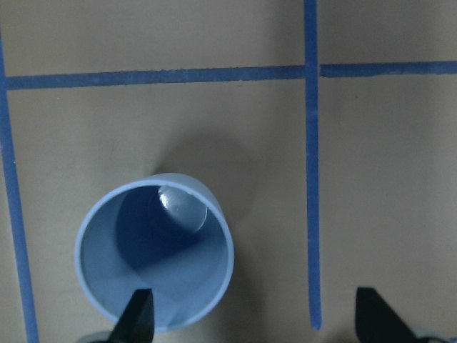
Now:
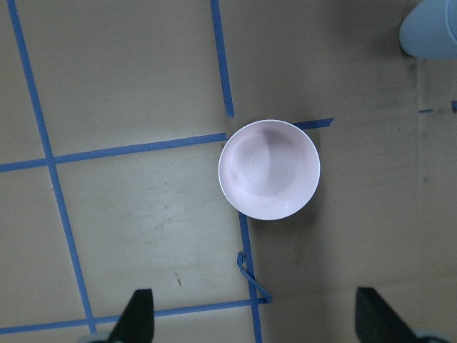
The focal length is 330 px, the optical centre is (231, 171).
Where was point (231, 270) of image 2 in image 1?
out of view
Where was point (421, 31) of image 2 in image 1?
out of view
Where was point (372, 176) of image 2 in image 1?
out of view
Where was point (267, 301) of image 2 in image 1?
out of view
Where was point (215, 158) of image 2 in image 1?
out of view
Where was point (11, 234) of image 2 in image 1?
out of view
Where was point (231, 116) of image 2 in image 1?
[317, 327]
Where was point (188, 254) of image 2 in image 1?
out of view
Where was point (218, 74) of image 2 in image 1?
[306, 270]
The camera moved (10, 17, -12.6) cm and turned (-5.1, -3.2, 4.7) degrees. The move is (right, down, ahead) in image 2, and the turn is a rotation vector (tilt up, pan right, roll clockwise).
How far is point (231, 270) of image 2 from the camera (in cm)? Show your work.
Same point in image 1: out of view, so can't triangulate
Depth ≈ 46.1 cm
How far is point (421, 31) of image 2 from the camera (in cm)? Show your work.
Same point in image 1: out of view, so can't triangulate
Depth ≈ 33.6 cm
